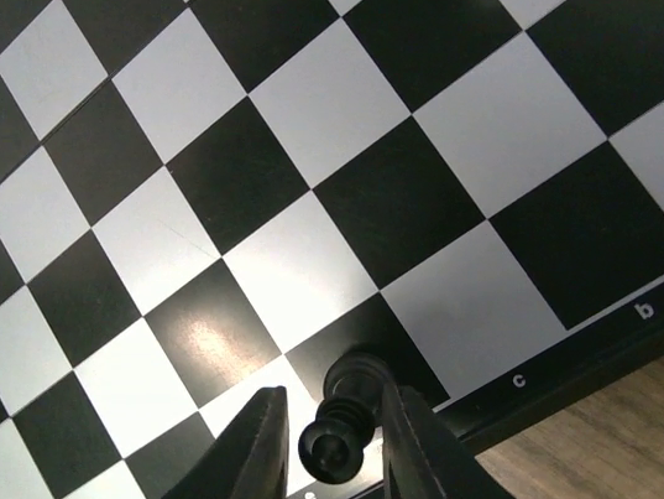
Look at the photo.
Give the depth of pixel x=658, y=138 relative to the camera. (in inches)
4.2
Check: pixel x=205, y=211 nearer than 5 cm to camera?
no
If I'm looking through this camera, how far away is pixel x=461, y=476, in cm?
6.1
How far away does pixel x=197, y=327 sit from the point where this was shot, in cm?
13.7
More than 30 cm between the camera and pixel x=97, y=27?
no
